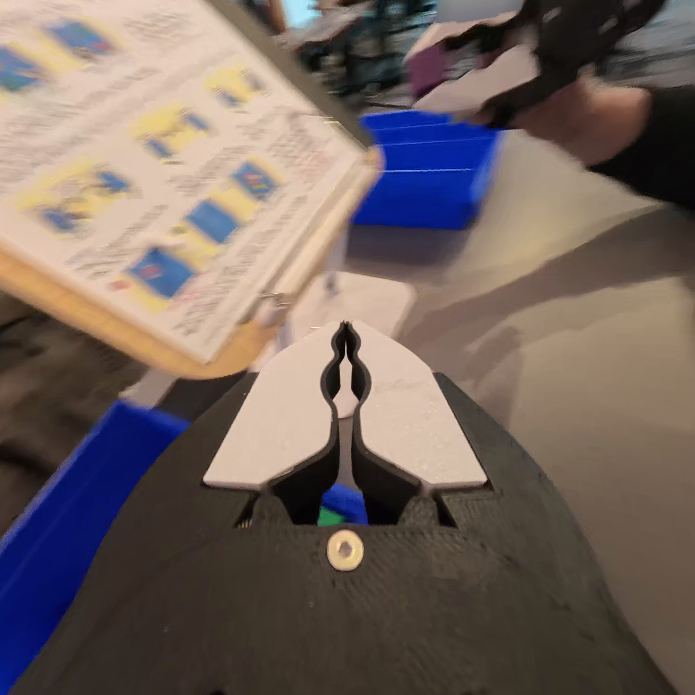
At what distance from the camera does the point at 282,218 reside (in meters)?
0.25

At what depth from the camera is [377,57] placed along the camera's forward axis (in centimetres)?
367.0

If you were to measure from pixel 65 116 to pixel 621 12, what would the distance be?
15.64 inches

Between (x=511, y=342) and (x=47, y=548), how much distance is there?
50.6 centimetres

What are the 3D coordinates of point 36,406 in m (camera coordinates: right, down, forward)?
(-1.830, 0.348, 1.715)

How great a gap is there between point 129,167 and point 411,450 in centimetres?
26.1

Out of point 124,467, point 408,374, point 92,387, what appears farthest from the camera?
point 92,387

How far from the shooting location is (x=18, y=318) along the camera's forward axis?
2.37m

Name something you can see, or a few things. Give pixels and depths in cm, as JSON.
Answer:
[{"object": "blue box", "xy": [425, 176], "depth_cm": 41.6}, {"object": "wooden board", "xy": [225, 361], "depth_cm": 20.3}]

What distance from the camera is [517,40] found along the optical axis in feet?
0.79

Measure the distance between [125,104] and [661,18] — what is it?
4765 mm

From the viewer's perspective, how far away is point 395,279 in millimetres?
447

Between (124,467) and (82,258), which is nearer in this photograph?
(82,258)

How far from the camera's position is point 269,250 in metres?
0.24

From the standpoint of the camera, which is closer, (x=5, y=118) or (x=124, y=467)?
(x=5, y=118)

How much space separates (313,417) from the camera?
0.08 metres

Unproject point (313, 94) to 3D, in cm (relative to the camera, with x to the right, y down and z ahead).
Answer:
(-3.6, -26.7, 30.8)

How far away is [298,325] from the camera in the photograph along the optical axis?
436mm
